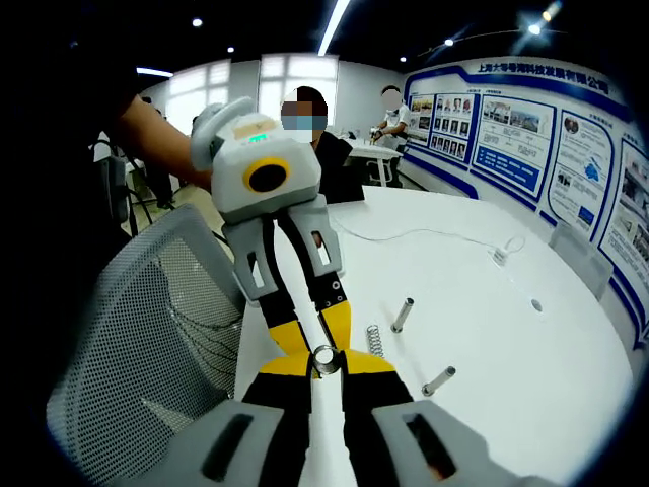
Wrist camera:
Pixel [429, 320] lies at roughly 29.2 cm from the camera.
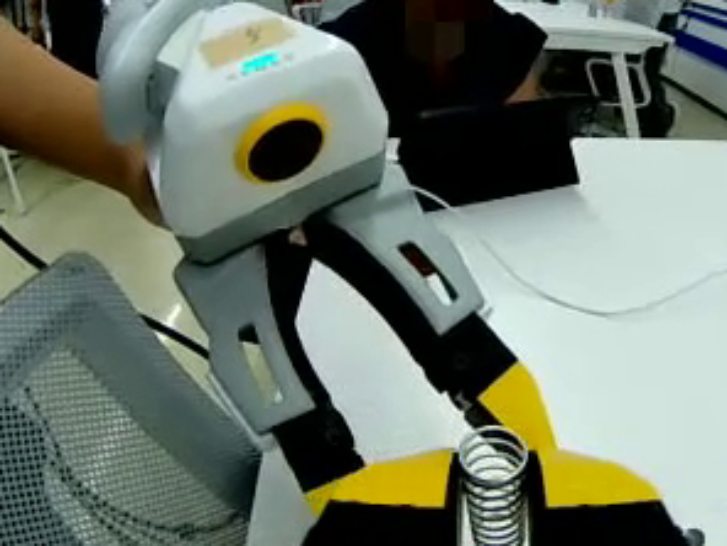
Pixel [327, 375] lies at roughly 37.0 cm from the camera.
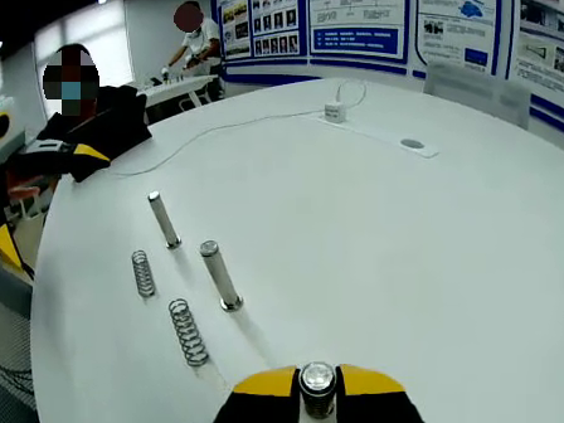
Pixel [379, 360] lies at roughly 13.5 cm from the camera.
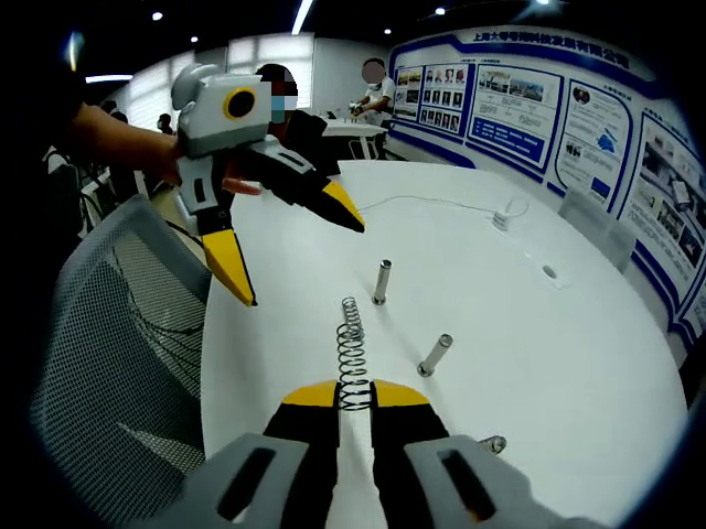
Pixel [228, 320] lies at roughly 23.7 cm from the camera.
